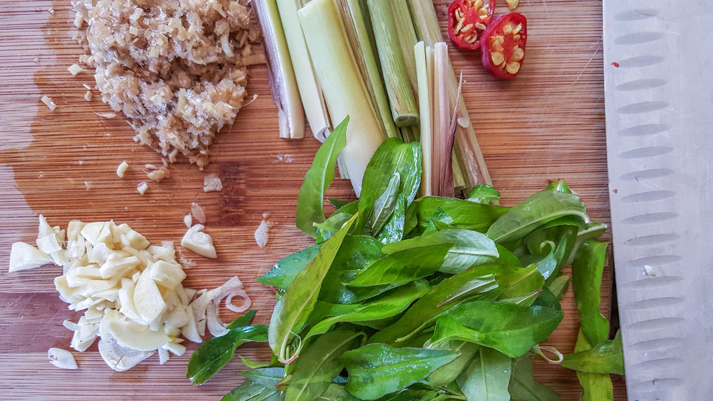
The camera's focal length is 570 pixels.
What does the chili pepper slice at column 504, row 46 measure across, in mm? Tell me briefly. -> Probably around 16 mm.
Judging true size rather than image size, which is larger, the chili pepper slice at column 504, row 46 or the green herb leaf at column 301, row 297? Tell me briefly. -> Probably the green herb leaf.
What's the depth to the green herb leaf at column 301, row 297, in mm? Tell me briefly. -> It's about 164 mm away.
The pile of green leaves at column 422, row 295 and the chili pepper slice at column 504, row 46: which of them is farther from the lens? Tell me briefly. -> The chili pepper slice, it's more distant.
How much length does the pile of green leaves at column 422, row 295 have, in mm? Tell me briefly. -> 126 mm.
